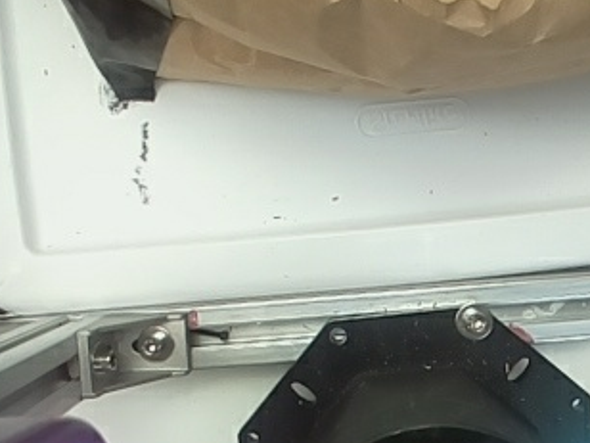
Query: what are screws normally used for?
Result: fastening parts together
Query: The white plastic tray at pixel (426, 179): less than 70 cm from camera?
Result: yes
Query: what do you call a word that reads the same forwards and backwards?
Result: it's called a palindrome.
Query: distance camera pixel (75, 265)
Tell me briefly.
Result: 32.2 cm or so.
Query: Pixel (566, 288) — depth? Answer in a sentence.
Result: Its depth is about 28.9 cm.
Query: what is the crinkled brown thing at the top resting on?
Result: it's resting on a white plastic surface with a raised rim.
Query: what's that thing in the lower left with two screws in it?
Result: it's a silver metal corner bracket.
